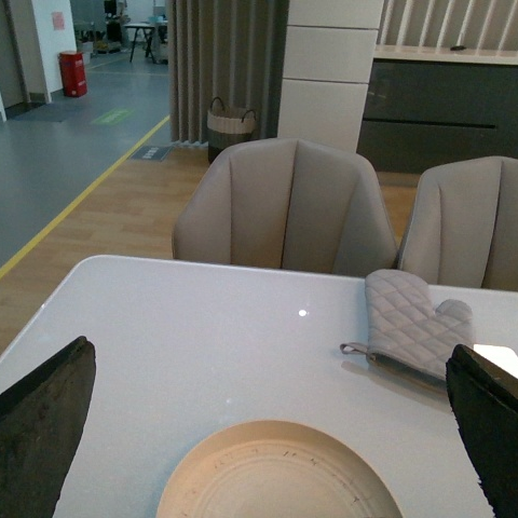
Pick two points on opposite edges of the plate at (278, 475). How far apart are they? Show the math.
Physical span ~ 19.2 cm
Edge pixels: (176, 468), (371, 468)
Apparent span = 371 - 176 = 195 px
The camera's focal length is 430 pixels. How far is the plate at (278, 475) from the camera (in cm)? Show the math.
Depth = focal length * physical span / apparent span = 430 * 19.2 / 195 = 42.3 cm
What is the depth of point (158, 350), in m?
0.614
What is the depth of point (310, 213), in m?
0.875
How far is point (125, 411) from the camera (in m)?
0.517
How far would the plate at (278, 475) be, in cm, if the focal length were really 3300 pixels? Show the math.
Depth = focal length * physical span / apparent span = 3300 * 19.2 / 195 = 324.9 cm
